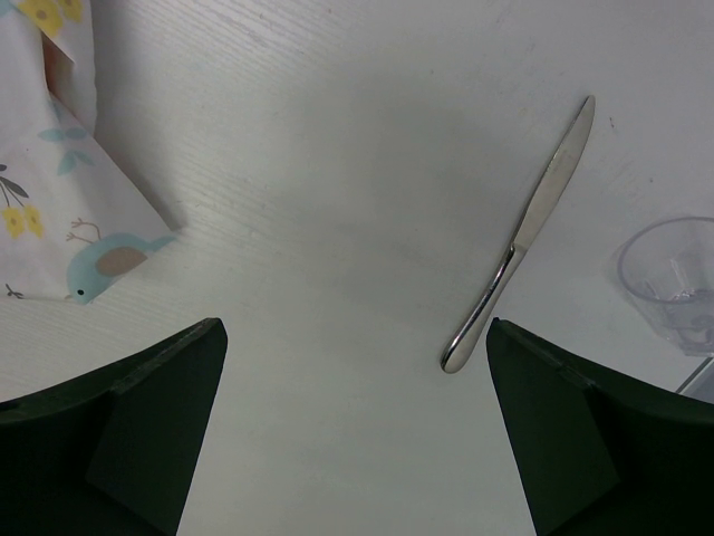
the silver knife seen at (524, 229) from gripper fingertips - 16.3cm
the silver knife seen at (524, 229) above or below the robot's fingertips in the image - above
